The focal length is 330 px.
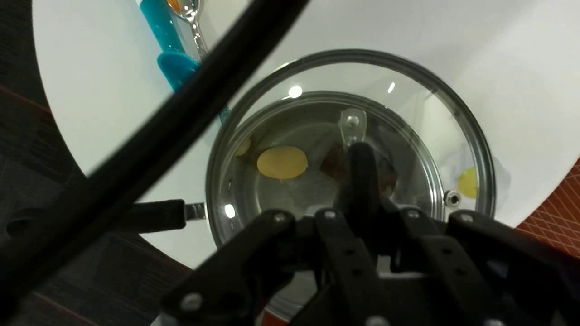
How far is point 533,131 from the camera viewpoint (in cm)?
32.9

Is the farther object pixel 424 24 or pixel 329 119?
pixel 424 24

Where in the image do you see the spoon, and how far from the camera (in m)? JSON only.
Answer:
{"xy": [195, 29], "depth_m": 0.345}

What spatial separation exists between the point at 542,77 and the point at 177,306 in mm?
384

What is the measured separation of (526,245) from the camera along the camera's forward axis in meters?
0.108

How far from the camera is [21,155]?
3.788 ft

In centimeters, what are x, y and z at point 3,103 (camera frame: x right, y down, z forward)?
(-99.3, -20.9, 114.4)

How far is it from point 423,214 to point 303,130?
10.3 cm

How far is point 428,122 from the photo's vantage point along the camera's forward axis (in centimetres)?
20.6

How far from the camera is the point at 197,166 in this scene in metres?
0.360

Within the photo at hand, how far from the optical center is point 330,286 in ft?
0.294

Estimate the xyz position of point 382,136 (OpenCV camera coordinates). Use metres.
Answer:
(0.056, -0.017, 0.206)

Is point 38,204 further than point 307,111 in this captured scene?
Yes

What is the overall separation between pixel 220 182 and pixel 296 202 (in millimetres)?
49

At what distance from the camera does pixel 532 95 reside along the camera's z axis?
0.327 metres

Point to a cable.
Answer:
(204, 88)

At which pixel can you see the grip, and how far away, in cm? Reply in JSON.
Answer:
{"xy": [362, 176], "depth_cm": 14.9}

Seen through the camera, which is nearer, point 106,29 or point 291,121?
point 291,121

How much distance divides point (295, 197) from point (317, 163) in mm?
26

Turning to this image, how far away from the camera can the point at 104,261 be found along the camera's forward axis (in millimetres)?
1167
